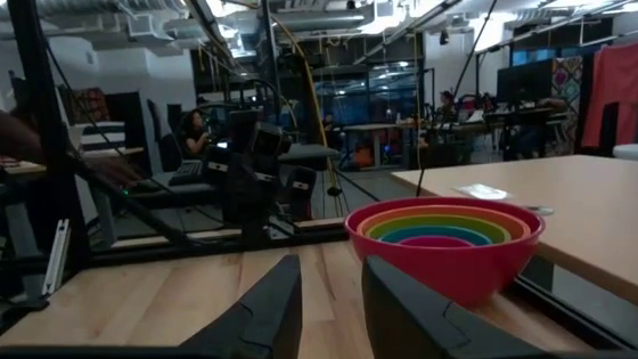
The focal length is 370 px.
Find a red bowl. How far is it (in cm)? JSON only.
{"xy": [467, 274], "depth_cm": 42.5}
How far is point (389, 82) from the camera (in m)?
5.468
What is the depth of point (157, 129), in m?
4.547
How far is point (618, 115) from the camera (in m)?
3.205
